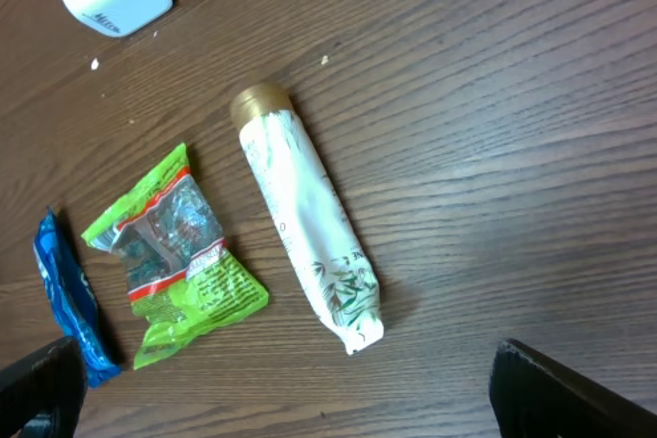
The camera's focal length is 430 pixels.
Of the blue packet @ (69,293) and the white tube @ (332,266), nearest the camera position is the white tube.
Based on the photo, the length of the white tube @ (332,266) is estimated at eight inches.
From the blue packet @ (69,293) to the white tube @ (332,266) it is twelve inches.
